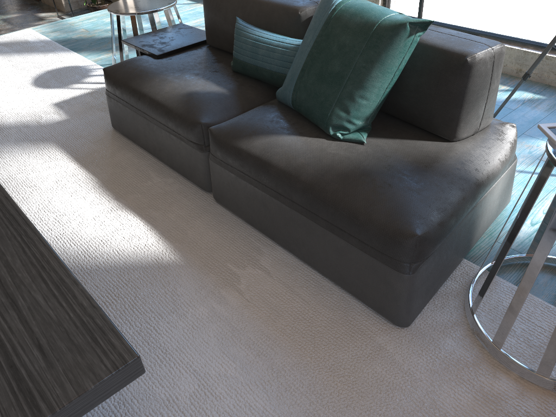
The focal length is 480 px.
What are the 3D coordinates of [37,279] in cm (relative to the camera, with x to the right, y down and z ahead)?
(-68, 20, 135)

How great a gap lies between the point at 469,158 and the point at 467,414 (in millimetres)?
821

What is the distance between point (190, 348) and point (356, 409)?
0.53 m

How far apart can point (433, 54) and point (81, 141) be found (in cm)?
193

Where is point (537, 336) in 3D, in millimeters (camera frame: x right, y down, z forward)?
(796, 392, 1476)

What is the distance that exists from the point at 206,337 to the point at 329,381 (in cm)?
41

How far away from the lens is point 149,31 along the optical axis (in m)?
4.29

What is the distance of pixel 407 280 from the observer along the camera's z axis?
1.42 metres

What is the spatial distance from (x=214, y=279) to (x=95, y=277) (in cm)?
45

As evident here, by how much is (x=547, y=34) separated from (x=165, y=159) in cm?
235

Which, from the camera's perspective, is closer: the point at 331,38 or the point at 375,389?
the point at 375,389

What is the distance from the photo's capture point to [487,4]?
9.98ft

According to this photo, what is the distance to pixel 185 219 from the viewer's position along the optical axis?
6.69 feet

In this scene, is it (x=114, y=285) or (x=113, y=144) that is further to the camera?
(x=113, y=144)

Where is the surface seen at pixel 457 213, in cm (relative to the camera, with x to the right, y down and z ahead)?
(56, 1, 149)

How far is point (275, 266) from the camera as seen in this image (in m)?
1.78

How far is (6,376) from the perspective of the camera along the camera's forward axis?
110 cm

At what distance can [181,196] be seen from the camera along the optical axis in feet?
7.17

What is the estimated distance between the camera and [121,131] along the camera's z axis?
267cm

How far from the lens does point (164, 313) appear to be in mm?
1625

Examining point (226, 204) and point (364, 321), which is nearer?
point (364, 321)

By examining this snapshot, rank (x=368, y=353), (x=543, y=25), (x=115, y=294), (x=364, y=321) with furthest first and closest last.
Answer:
(x=543, y=25), (x=115, y=294), (x=364, y=321), (x=368, y=353)

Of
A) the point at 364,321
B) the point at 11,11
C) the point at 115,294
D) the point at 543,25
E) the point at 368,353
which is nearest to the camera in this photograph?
the point at 368,353
